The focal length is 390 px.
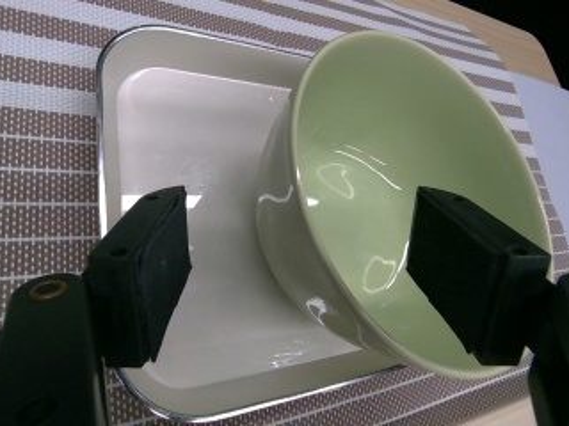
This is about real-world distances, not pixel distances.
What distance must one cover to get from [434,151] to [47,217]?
163 mm

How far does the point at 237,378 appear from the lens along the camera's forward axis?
14.3cm

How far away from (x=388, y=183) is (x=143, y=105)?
0.399ft

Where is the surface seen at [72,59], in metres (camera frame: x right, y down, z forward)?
(-0.087, -0.063, 0.154)

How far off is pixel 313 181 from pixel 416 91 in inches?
2.37

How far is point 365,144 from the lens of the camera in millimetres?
187

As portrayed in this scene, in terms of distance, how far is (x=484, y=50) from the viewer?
0.327 meters

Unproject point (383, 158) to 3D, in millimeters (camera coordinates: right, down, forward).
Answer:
(48, -27, 191)

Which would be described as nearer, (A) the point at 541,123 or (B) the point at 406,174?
(B) the point at 406,174

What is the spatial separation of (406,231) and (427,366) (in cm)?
10.5

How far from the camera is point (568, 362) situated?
6.3 cm

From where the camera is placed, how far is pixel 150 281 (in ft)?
0.255

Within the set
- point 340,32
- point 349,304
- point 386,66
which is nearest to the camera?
point 349,304

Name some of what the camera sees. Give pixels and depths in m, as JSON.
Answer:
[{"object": "pale green bowl", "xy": [397, 178], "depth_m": 0.195}, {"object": "small white square plate", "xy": [192, 134], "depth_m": 0.166}]

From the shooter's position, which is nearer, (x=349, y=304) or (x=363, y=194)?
(x=349, y=304)

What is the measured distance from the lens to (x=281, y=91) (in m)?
0.199

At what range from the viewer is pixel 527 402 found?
0.699 feet

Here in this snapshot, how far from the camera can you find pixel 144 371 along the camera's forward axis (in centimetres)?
12.9
